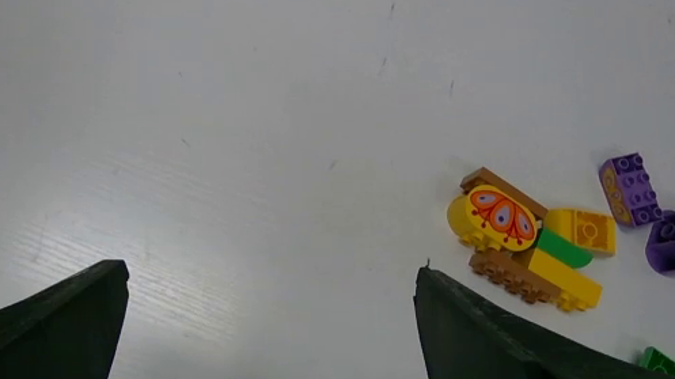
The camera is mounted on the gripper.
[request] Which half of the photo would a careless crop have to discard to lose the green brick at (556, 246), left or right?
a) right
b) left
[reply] a)
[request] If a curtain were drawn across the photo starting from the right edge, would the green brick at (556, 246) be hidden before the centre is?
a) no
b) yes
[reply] b)
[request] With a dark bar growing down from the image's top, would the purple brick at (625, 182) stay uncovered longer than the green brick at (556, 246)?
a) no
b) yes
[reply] a)
